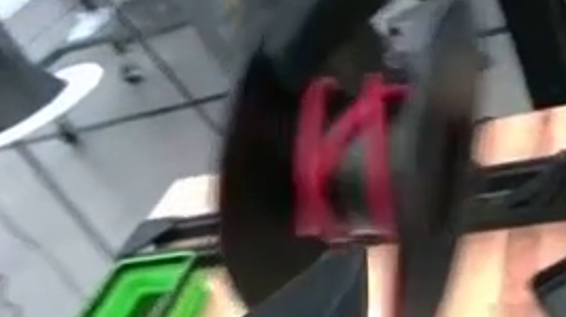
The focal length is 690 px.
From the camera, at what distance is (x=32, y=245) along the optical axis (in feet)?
10.06

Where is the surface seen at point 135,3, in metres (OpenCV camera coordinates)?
(-0.754, -0.823, 3.860)

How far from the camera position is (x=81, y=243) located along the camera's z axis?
2888 mm

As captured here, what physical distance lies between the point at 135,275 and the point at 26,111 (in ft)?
4.64

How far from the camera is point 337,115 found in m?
0.14

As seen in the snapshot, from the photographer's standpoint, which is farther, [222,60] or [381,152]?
[222,60]

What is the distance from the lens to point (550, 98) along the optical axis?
1.01m

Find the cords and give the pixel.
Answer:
(313,162)

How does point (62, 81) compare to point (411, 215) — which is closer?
point (411, 215)

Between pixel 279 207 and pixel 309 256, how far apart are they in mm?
15

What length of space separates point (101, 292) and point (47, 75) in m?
1.48

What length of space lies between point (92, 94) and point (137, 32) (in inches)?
27.18

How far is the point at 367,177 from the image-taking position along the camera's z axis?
132mm

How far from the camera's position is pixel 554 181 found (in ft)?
1.90

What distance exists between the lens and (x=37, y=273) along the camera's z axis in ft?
9.39

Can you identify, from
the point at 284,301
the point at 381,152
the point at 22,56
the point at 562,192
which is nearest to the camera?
the point at 284,301

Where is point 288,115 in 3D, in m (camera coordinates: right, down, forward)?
(0.002, -0.008, 0.131)

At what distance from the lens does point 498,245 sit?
0.60 meters
